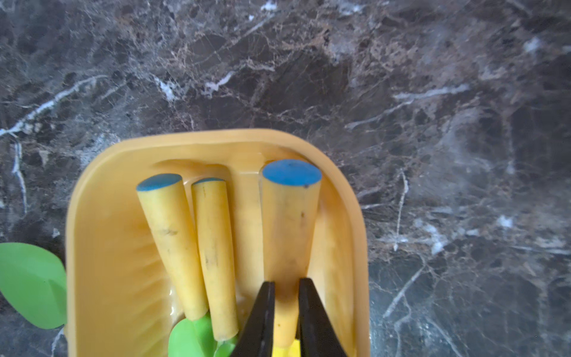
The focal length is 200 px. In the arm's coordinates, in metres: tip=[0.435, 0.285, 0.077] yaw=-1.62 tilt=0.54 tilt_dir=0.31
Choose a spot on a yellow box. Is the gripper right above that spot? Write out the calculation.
Yellow box: at (123, 305)
Going straight down, the gripper lands at: (285, 290)
Error right in the image ≈ -0.116 m
Error up in the image ≈ -0.030 m
Image right, in the arm's axes = (cos(yaw), sin(yaw)) = (cos(-1.62), sin(-1.62)) = (-0.049, -0.999)
Image up, in the arm's axes = (-sin(yaw), cos(yaw)) = (0.999, -0.049)
Move = error right × image right + error up × image up = -0.116 × (-0.049, -0.999) + (-0.030) × (0.999, -0.049) = (-0.024, 0.117) m
Target = tip + move = (0.435, 0.285) + (-0.024, 0.117) = (0.411, 0.402) m
Distance to move = √((-0.024)² + 0.117²) = 0.119 m
Lined up (within 0.02 m)? 0.119 ≥ 0.02, so no
